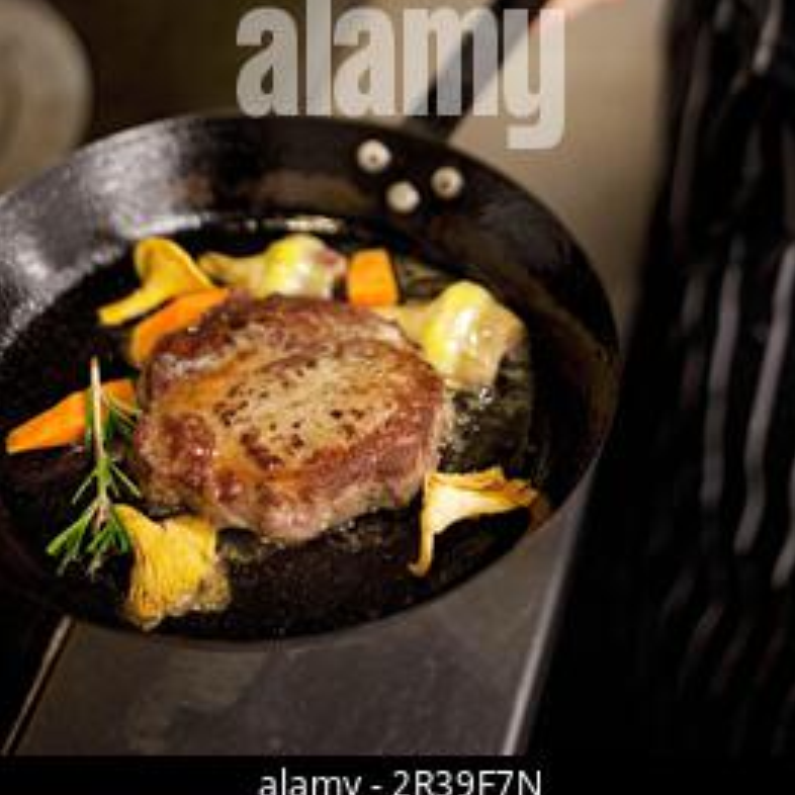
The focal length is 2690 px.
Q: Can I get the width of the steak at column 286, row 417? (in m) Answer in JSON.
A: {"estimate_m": 0.099}
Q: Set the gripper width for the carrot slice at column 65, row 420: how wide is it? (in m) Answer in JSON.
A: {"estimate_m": 0.019}
